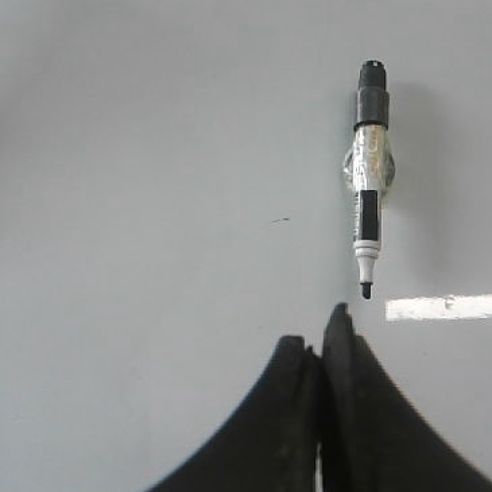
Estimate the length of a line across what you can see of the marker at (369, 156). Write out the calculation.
True size ≈ 13.7 cm
Edges: (369, 61), (369, 298)
Size in the image = 298 - 61 = 237 px
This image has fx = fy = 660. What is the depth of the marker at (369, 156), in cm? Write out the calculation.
Depth = focal length × true size / size in the image = 660 × 13.7 / 237 = 38.2 cm
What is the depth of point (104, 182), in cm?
39.2
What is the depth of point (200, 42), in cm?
40.9
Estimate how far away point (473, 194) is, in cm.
38.2
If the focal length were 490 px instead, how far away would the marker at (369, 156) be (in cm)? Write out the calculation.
Depth = focal length × true size / size in the image = 490 × 13.7 / 237 = 28.3 cm
